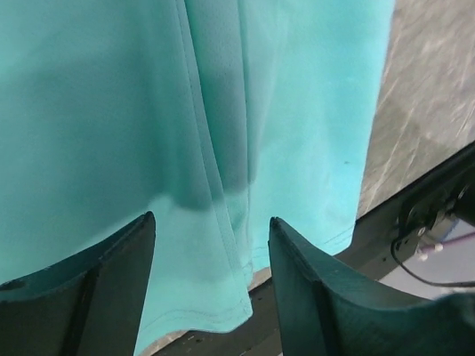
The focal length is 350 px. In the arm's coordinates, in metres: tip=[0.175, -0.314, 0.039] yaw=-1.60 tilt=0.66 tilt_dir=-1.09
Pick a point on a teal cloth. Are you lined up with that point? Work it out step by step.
Teal cloth: pixel (203, 97)
Going straight down, the gripper lands at: (196, 208)
Offset right in the picture ≈ 0.010 m
Offset up in the picture ≈ 0.048 m
Picture right, in the arm's axes = (cos(yaw), sin(yaw)) = (cos(-1.60), sin(-1.60)) = (-0.029, -1.000)
Picture up, in the arm's axes = (-sin(yaw), cos(yaw)) = (1.000, -0.029)
Move = offset right × picture right + offset up × picture up = 0.010 × (-0.029, -1.000) + 0.048 × (1.000, -0.029) = (0.048, -0.011) m
Goal = tip + move = (0.175, -0.314) + (0.048, -0.011) = (0.223, -0.325) m
Length of the move = √(0.048² + (-0.011)²) = 0.049 m
Lined up (within 0.02 m)? 0.049 ≥ 0.02, so no
